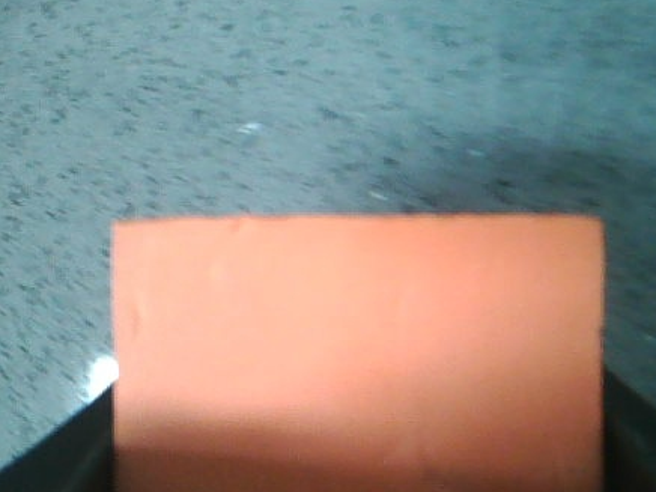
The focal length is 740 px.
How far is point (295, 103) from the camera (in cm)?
22.1
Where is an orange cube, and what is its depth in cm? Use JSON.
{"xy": [355, 373], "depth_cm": 8.7}
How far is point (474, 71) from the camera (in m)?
0.214
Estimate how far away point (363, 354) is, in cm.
8.8
